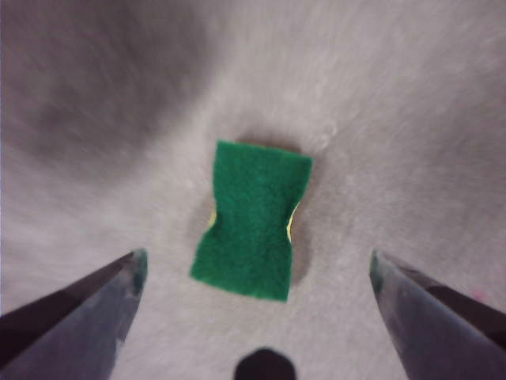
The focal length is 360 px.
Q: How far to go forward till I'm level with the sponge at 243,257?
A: Around 9.0 centimetres forward.
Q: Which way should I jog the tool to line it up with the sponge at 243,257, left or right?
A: Left, I think.
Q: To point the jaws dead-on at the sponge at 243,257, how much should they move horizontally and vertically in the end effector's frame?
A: Move 1.1 centimetres left and 5.6 centimetres down.
